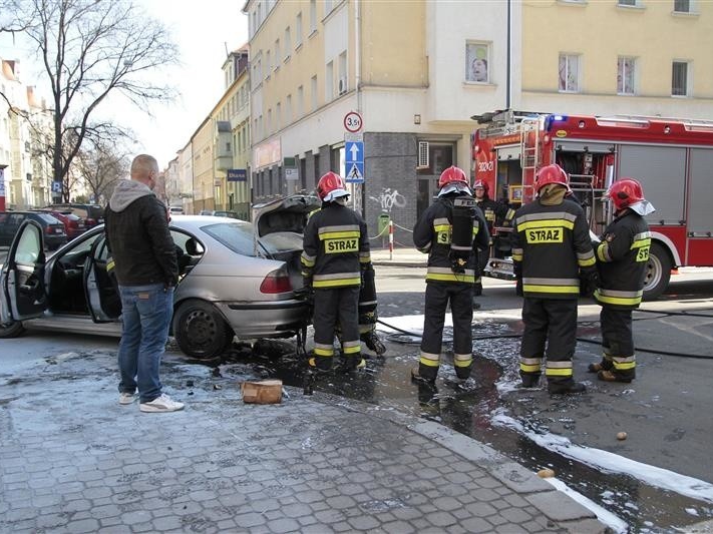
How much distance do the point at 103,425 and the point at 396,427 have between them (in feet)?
6.48

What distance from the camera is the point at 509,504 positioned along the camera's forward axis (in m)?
3.09

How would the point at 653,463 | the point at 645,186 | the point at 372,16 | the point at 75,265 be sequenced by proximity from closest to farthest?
the point at 653,463 → the point at 75,265 → the point at 645,186 → the point at 372,16

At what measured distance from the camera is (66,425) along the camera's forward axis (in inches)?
166

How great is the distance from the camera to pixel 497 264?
10.3 m

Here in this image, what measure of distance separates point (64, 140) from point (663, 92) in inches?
1388

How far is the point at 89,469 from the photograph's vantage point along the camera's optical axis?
3.52 m

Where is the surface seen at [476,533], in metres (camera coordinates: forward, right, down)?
(2.85, 0.56, 1.23)

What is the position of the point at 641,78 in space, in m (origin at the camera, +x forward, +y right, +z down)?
(22.74, 10.57, -7.00)

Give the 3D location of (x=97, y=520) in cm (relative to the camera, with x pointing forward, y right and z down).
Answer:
(296, -122, 120)

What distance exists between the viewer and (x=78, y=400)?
4813mm

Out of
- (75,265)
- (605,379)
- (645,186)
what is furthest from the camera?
(645,186)

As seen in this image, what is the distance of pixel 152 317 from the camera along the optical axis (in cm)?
458

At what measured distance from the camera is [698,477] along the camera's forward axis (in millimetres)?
3624

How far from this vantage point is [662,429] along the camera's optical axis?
437 centimetres

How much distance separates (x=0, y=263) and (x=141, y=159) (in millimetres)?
16146

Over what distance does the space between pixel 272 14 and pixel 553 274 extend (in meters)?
35.4

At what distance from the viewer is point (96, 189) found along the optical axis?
65.4m

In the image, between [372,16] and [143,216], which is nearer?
[143,216]

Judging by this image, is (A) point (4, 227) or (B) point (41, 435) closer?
(B) point (41, 435)

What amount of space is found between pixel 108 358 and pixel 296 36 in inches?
1080

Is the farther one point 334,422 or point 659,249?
point 659,249

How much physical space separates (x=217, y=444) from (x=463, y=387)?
236 centimetres
